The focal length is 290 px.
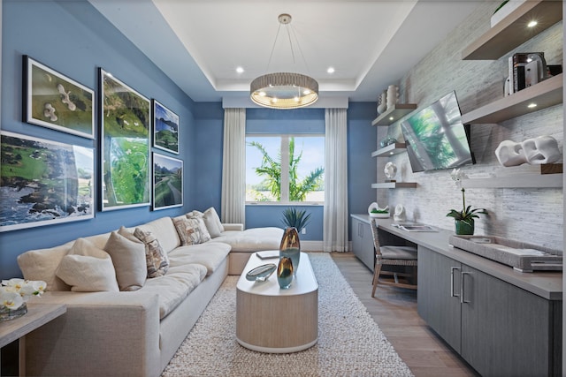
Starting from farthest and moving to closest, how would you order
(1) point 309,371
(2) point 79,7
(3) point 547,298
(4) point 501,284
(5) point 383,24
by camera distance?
(5) point 383,24 > (2) point 79,7 > (1) point 309,371 > (4) point 501,284 > (3) point 547,298

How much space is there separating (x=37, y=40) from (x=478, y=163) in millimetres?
3703

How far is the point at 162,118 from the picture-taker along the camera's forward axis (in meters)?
4.05

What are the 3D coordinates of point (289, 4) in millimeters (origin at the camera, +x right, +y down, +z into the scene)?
(66, -1842, 2912)

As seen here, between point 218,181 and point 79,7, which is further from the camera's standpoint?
point 218,181

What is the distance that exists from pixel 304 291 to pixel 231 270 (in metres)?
2.05

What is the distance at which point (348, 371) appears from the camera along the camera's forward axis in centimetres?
185

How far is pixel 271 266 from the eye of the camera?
95.0 inches

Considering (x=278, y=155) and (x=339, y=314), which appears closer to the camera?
(x=339, y=314)

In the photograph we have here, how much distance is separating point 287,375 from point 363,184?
4.22m

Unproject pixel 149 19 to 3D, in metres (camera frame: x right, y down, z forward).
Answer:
(-1.31, -1.65, 2.84)

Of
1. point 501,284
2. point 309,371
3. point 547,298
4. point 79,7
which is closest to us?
point 547,298

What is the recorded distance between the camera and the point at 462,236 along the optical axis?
2289 millimetres

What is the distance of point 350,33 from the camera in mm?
3498

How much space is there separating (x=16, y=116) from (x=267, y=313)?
6.95 ft

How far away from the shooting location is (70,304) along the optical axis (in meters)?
1.60

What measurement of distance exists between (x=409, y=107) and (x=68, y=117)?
3.88 metres

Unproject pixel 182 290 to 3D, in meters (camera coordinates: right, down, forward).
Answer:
(-0.76, 0.77, 2.19)

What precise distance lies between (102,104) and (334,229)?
413 cm

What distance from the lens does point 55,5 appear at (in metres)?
2.20

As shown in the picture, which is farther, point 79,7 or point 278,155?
point 278,155

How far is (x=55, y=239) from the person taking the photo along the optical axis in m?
2.18

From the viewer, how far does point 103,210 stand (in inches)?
107
